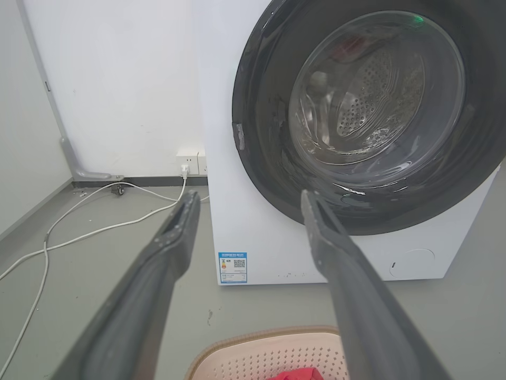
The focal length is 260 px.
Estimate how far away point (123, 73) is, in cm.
101.1
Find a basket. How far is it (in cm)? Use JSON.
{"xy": [252, 357], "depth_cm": 47.1}
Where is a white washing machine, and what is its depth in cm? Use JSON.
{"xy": [367, 93], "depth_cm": 48.8}
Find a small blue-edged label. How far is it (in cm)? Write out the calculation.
Position in the image: (231, 259)
Opposite edges: (220, 268), (246, 268)
Apparent span = 246 − 220 = 26 px
Actual span ≈ 6.8 cm
Distance from the camera = focal length × actual span ÷ apparent span = 260 × 6.8 ÷ 26 = 68.0 cm
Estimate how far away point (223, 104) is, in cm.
44.7
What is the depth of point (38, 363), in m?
0.555
